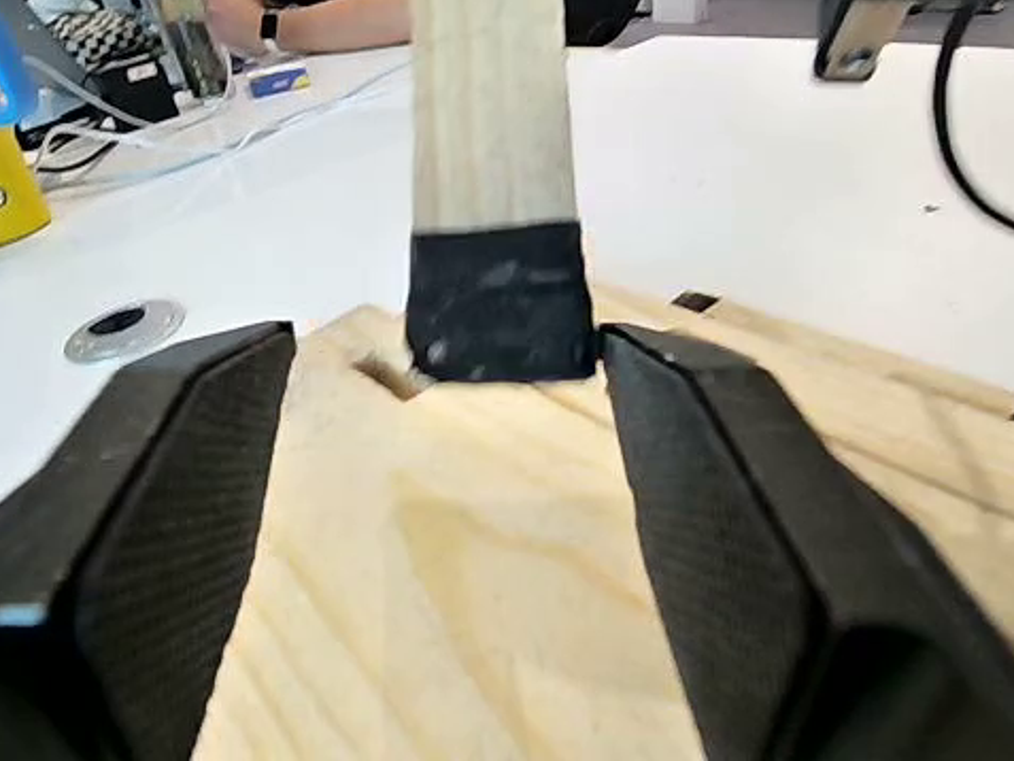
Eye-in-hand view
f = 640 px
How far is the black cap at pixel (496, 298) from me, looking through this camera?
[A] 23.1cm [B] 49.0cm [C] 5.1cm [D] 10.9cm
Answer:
[D]
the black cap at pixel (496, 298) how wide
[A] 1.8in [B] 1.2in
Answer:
[B]
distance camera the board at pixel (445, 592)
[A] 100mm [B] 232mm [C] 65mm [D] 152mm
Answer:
[D]
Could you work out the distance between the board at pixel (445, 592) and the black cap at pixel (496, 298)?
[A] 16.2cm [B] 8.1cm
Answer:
[B]
